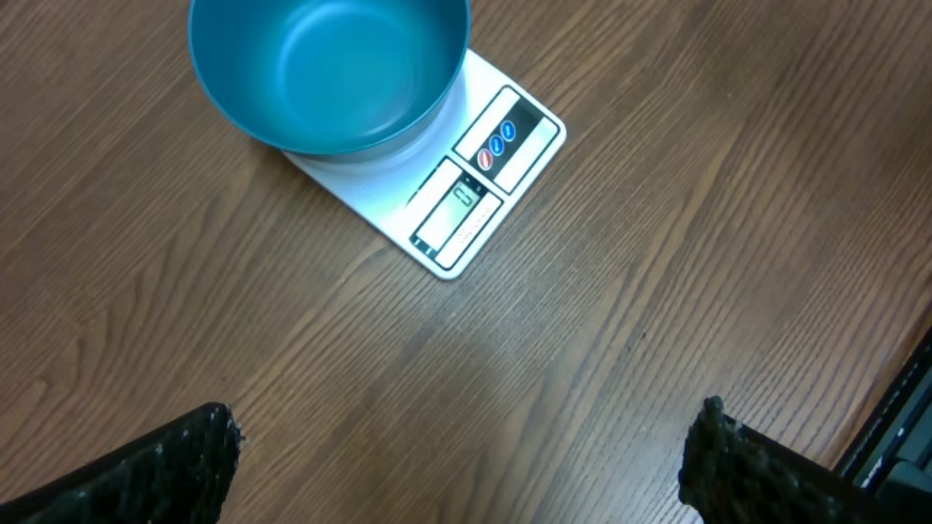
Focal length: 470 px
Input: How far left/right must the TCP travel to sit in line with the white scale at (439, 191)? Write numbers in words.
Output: Two centimetres left
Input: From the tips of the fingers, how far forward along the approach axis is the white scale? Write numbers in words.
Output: Twenty-six centimetres
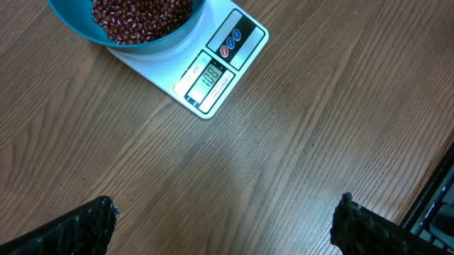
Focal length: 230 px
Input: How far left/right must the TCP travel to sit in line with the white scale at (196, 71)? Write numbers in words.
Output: Four centimetres left
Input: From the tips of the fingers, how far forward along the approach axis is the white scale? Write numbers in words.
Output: Twenty-three centimetres
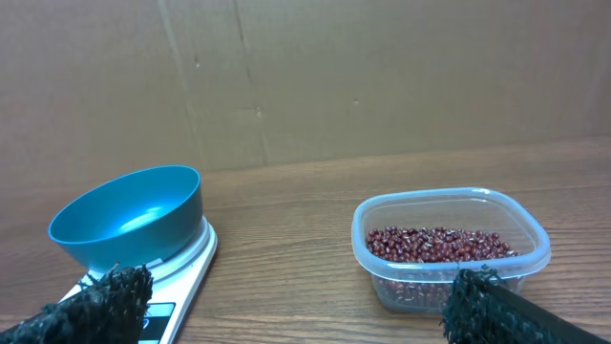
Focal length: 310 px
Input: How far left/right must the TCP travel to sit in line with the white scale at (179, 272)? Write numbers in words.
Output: Fourteen centimetres left
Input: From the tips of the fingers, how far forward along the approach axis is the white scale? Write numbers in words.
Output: Twenty centimetres
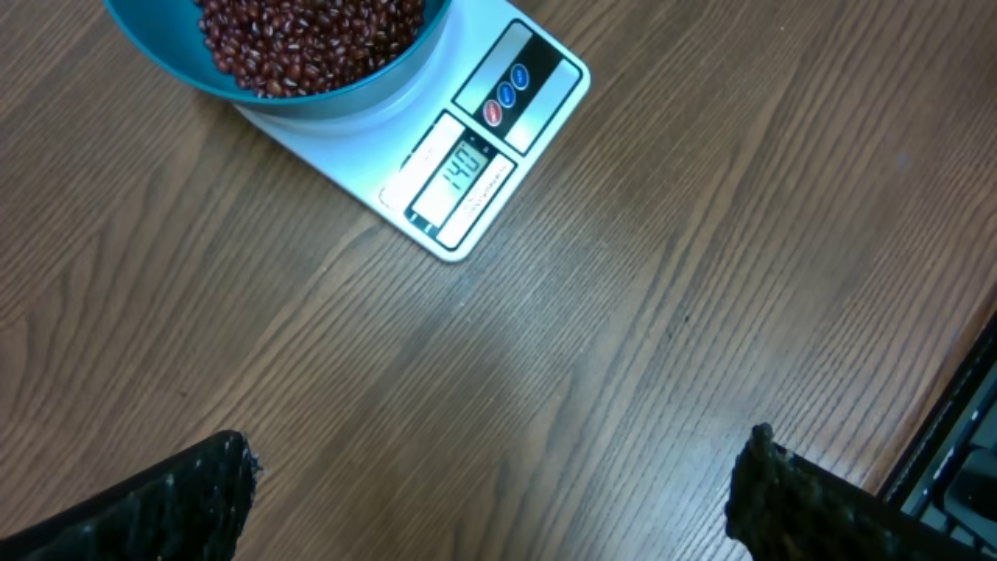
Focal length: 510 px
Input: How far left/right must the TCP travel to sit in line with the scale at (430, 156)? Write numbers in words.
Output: Four centimetres left
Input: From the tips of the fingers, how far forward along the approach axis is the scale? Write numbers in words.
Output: Twenty-three centimetres
